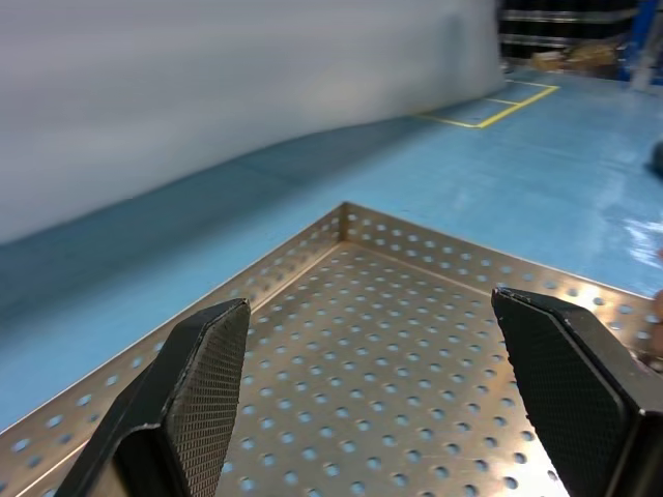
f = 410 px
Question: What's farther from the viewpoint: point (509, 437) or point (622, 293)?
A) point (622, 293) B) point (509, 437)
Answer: A

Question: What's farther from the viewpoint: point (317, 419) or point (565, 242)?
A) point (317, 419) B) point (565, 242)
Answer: B

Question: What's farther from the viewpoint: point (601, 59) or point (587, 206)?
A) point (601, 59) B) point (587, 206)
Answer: A

